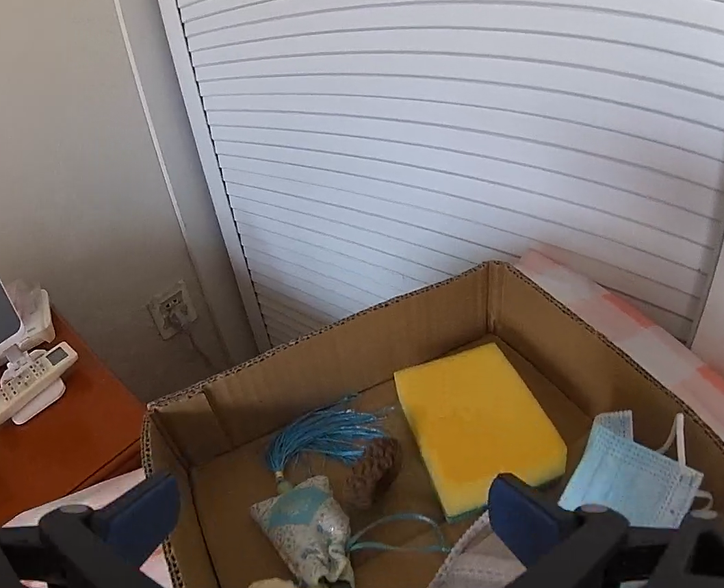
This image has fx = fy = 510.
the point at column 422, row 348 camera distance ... 0.34 metres.
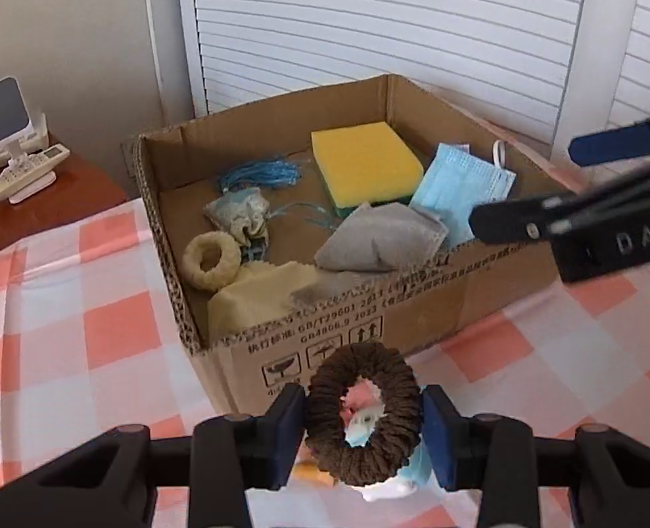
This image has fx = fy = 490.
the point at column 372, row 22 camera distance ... 0.58 metres.
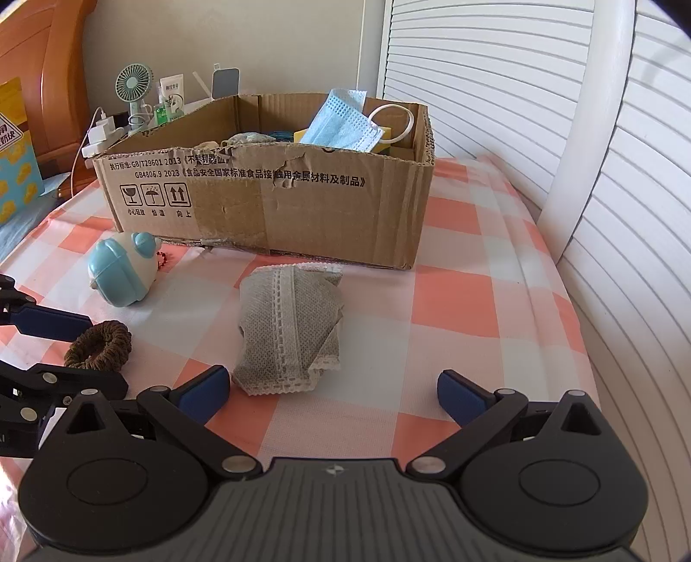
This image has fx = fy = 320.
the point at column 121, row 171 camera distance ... 0.18 metres.
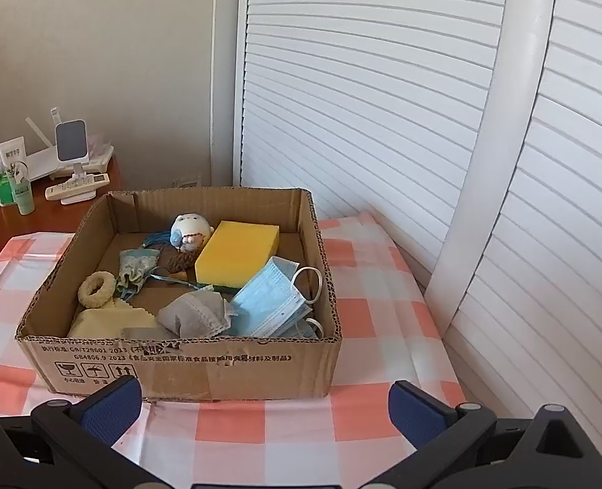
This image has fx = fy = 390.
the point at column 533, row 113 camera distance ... 0.28 metres.
